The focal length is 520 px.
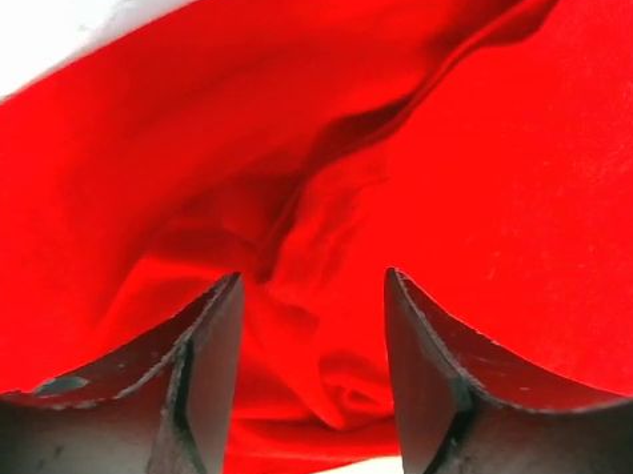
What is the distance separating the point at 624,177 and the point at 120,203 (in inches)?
7.14

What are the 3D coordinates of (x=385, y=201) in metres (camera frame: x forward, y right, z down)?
(0.172, 0.023, -0.012)

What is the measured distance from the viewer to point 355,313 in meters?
0.188

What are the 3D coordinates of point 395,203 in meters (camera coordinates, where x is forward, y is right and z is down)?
(0.173, 0.026, -0.011)

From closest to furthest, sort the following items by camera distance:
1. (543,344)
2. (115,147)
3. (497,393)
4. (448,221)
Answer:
(497,393)
(115,147)
(448,221)
(543,344)

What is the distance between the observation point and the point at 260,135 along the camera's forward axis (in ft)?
0.473

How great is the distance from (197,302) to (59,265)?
0.056m

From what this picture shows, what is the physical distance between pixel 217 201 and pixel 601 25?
12.7cm

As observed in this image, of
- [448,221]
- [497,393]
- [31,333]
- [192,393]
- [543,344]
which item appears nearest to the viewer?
[497,393]

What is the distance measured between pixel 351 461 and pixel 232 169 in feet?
0.518

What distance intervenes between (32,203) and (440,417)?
0.113 m

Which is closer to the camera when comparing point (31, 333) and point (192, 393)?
point (192, 393)

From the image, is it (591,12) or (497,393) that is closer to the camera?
(497,393)

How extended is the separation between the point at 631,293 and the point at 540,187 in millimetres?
103

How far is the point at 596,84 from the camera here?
0.170 m

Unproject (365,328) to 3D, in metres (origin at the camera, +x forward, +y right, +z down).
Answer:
(0.195, 0.018, 0.034)

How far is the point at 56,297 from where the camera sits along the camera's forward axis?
0.154 meters

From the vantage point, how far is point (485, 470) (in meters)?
0.062

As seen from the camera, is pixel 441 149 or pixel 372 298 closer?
pixel 441 149

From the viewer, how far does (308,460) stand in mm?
238

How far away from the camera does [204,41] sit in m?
0.123

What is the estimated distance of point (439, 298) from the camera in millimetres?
208

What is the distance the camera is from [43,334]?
0.161 meters
